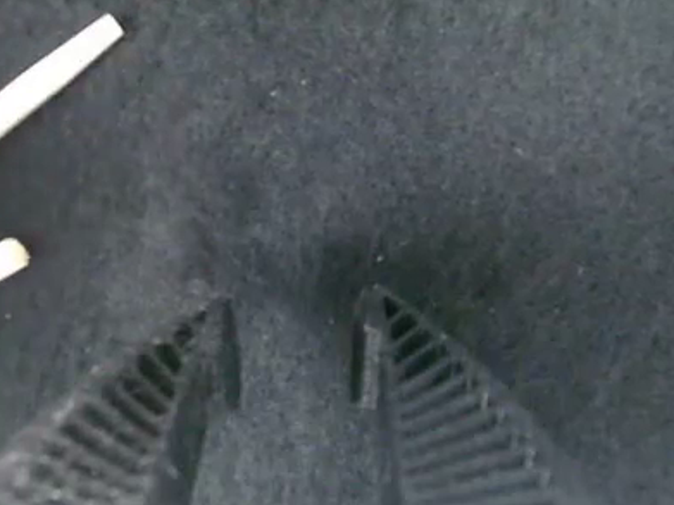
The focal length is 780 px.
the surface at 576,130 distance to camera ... 13.7 cm
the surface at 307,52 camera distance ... 13.8 cm
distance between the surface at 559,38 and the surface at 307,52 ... 4.3 cm
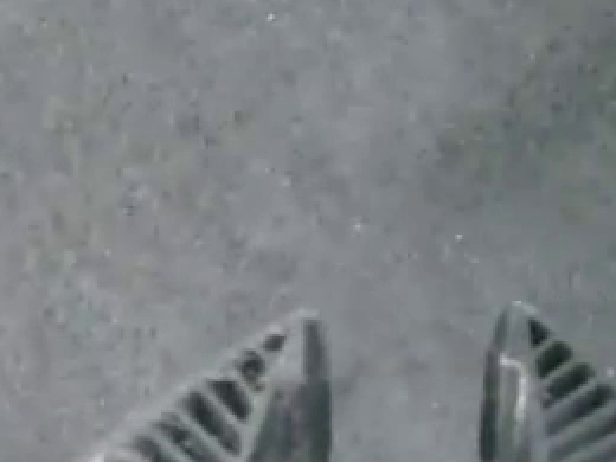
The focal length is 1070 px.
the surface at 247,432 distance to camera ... 11.1 cm
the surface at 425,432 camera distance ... 17.2 cm
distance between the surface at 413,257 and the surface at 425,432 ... 2.8 cm
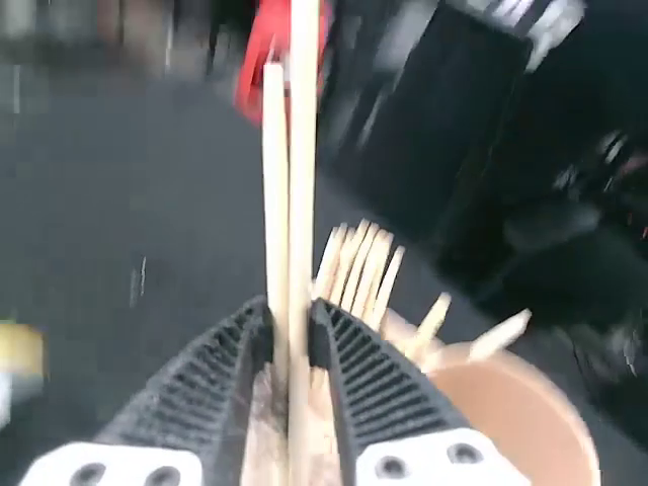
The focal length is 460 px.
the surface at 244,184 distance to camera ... 51.2 cm
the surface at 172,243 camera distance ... 43.1 cm
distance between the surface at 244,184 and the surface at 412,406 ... 44.4 cm
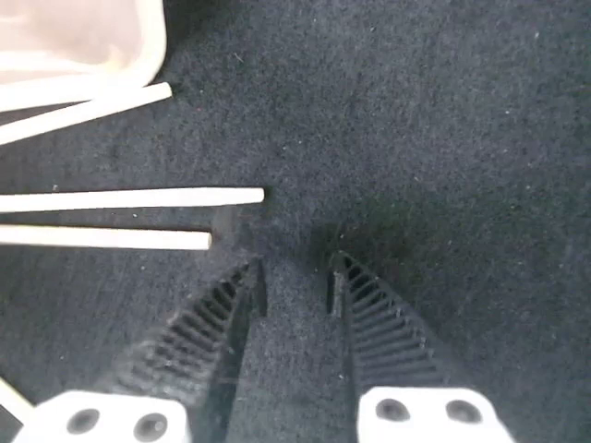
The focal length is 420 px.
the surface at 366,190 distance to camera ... 13.8 cm
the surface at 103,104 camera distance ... 14.7 cm
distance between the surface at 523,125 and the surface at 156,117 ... 12.0 cm
